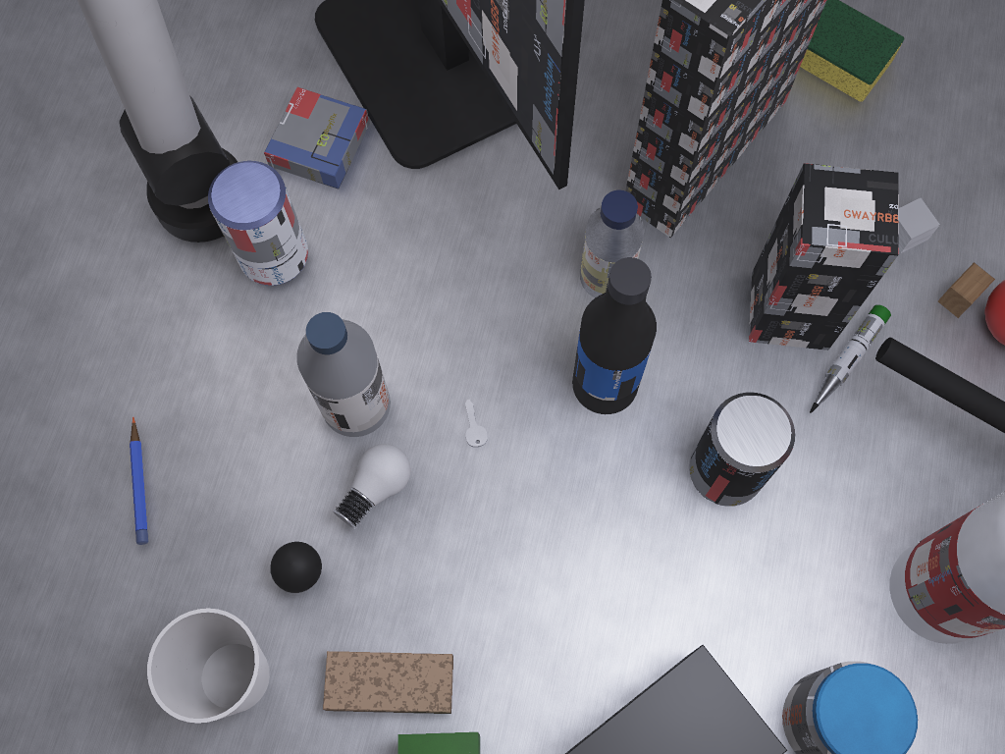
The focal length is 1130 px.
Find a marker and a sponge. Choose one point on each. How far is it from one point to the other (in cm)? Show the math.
Marker: pixel (852, 352), depth ≈ 101.9 cm
Sponge: pixel (850, 49), depth ≈ 110.5 cm
Difference across the image ≈ 29.8 cm
Depth difference = 110.5 − 101.9 = 8.6 cm
Distance = √(difference across the image² + depth difference²) = √(29.8² + 8.6²) = 31.0 cm
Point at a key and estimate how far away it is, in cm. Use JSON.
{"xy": [474, 428], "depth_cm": 101.3}
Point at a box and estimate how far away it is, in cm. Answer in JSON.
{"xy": [823, 255], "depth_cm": 86.5}
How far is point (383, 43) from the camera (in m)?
1.143
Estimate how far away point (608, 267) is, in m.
0.990
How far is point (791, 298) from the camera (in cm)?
94.4
